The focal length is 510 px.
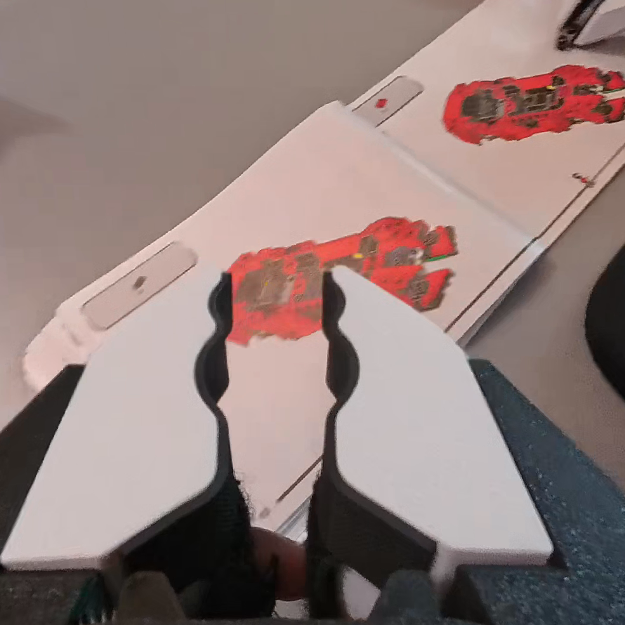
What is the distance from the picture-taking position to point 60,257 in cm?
22.8

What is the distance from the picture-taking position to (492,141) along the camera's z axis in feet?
0.900

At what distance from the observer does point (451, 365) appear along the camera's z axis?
9.4cm

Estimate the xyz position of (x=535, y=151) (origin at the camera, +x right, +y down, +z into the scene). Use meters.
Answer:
(0.114, -0.083, 0.273)

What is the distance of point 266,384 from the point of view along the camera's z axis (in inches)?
8.10

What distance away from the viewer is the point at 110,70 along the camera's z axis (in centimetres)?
28.3

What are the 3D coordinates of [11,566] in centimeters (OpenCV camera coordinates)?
(-3.7, 3.1, 6.0)

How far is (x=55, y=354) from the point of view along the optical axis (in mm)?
207

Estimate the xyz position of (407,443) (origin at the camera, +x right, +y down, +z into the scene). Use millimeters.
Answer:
(14, 20, 79)

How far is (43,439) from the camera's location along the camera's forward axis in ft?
0.252

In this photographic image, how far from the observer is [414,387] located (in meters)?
0.089

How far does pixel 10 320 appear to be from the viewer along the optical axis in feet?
0.698
